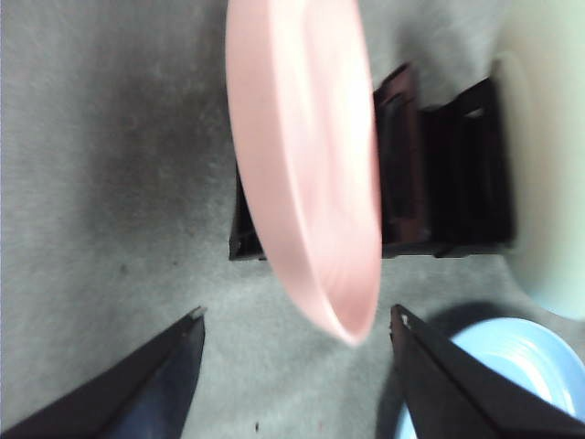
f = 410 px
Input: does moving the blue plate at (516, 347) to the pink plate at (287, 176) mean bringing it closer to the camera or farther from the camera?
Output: closer
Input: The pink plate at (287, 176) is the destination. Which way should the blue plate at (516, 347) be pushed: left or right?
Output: left
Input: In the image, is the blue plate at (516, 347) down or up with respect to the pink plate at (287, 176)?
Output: down
